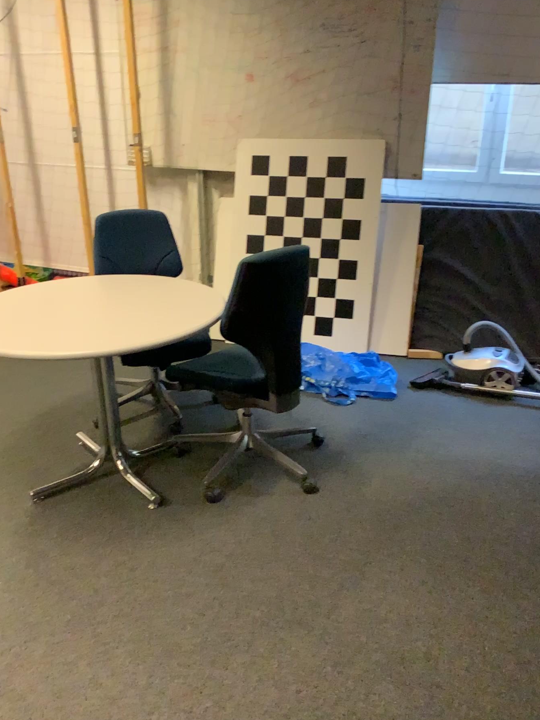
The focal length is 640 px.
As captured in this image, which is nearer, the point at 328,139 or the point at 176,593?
the point at 176,593

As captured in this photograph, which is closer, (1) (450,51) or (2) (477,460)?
(2) (477,460)

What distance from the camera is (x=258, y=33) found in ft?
12.6

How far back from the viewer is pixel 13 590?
206 centimetres

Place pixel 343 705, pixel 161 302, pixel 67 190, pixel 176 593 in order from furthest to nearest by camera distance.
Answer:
pixel 67 190 → pixel 161 302 → pixel 176 593 → pixel 343 705

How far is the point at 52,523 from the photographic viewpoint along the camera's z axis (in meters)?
2.38

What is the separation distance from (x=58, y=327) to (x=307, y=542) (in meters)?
1.16

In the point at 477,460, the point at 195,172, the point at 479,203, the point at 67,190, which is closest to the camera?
the point at 477,460

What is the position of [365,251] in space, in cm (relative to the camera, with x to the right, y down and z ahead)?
(58, -66, 392)

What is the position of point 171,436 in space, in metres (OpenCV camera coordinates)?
(-0.45, 0.35, 2.94)

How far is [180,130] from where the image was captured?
4.23 m

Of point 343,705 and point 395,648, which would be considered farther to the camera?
point 395,648

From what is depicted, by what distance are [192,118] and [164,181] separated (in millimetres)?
478

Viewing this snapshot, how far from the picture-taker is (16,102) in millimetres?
4445

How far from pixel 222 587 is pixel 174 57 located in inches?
132

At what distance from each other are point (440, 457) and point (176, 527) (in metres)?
1.21

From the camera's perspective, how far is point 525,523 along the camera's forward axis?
239 centimetres

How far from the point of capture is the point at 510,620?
1.95 metres

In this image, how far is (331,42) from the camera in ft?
12.2

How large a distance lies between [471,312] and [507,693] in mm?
2564

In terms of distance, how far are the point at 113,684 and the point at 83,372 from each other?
217 cm

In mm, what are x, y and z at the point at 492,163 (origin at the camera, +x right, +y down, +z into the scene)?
(1438, -1272, 4157)

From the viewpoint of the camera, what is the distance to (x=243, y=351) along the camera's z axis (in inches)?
105
